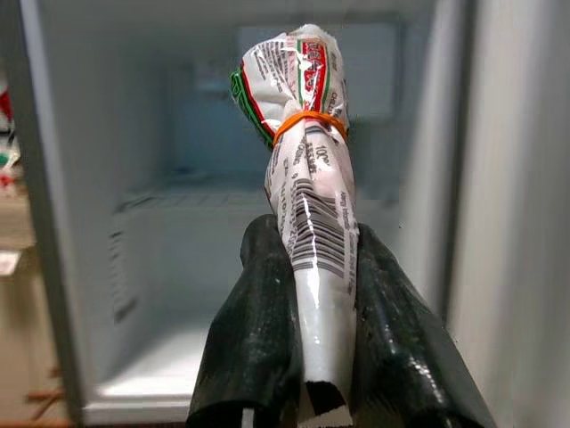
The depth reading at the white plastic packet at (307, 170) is 8 cm.
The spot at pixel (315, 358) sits 6 cm from the camera.
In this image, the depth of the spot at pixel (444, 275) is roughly 33 cm.
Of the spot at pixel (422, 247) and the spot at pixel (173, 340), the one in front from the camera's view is the spot at pixel (422, 247).
